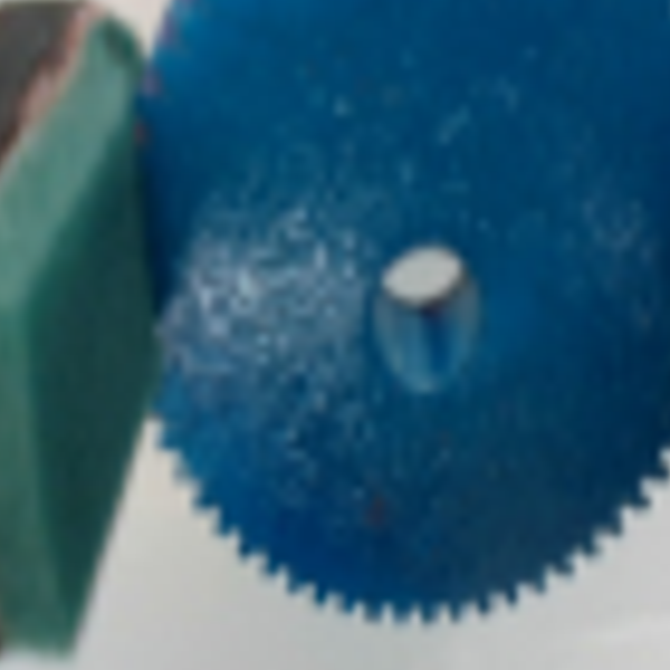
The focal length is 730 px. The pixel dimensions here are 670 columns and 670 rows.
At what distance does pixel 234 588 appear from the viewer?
29.7cm

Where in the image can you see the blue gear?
[406, 311]

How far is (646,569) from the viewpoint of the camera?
11.77 inches

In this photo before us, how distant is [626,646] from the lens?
30.4 centimetres

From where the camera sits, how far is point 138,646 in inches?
11.94

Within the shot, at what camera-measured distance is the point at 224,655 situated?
30.3cm

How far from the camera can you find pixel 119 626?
0.986 feet

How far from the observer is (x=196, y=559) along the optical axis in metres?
0.29
